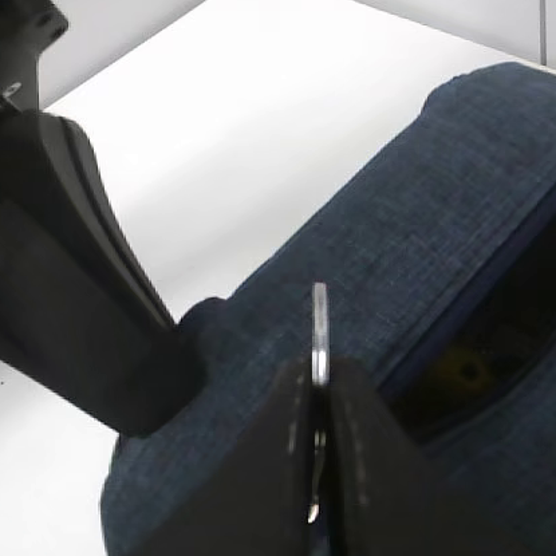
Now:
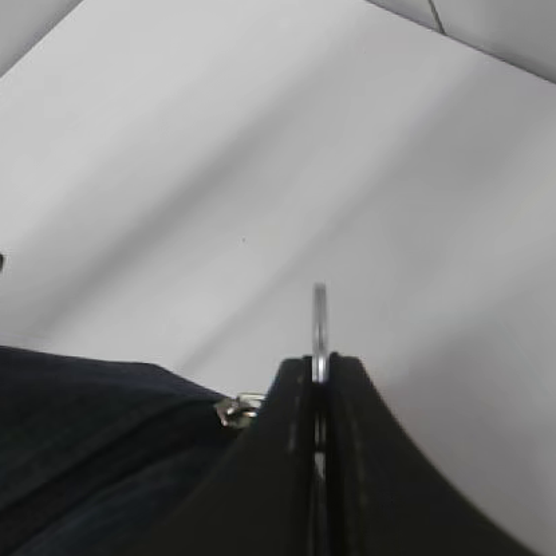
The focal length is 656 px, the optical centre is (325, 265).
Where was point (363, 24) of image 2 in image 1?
[469, 56]
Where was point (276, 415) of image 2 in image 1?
on the gripper
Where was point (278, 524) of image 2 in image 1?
on the gripper
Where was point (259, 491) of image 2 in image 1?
on the gripper
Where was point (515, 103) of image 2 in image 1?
out of view
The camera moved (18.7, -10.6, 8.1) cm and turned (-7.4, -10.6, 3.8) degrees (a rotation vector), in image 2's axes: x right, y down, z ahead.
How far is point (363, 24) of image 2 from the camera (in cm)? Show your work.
Same point in image 1: (469, 56)
Lens distortion: small
Without the rotation = (469, 56) rotated by (7.4, 10.6, -3.8) degrees = (596, -73)
Parallax in x = 596 - 363 = 233 px
Pixels from centre = 596 - 325 = 271 px
Depth = (focal length · move right - pixels from centre · move ahead) / parallax = (656 · 18.7 - 271 · 8.1) / 233 = (12267.2 - 2195.1) / 233 = 10072.1 / 233 = 43.2 cm
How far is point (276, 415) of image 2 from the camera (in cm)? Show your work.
Same point in image 1: it moves with the camera, so can't triangulate
Estimated depth ≈ 9.5 cm
